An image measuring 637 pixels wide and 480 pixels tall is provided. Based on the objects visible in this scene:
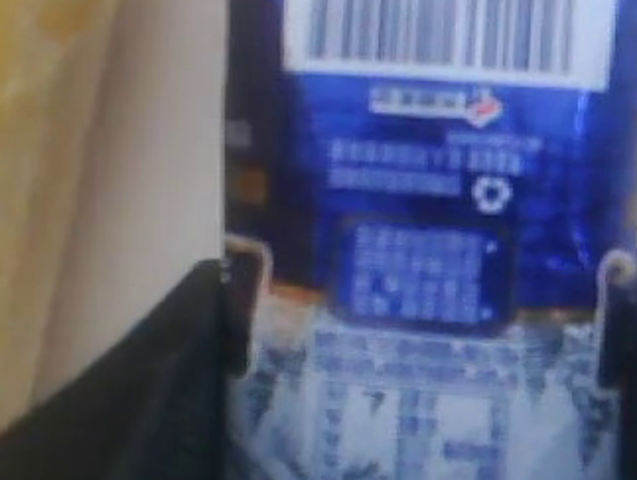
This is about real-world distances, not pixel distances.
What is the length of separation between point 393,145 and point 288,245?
0.015 m

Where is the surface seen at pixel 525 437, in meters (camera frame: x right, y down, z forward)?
(0.021, 0.020, 0.099)

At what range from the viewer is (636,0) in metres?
0.091

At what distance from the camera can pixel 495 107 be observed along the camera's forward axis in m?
0.093

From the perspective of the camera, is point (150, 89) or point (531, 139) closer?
point (531, 139)

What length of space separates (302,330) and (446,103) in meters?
0.028

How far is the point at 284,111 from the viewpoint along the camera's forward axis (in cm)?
9.8

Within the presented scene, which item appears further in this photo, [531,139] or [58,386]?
[58,386]

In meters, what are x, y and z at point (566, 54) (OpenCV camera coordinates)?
(0.024, -0.018, 0.092)

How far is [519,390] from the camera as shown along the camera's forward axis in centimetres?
9.8

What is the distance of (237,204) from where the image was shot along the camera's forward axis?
10.2 centimetres

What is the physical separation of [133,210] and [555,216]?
0.317 feet

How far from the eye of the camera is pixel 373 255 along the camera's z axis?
0.323 ft

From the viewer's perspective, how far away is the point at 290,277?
10.1cm

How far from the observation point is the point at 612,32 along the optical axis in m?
0.091

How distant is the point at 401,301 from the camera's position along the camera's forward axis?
9.9 centimetres

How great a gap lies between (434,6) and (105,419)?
48 millimetres

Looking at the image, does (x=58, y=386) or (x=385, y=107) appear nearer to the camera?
(x=385, y=107)

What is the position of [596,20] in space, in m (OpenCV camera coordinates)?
(0.027, -0.021, 0.091)

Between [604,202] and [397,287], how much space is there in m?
0.023

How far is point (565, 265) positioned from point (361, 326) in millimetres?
21
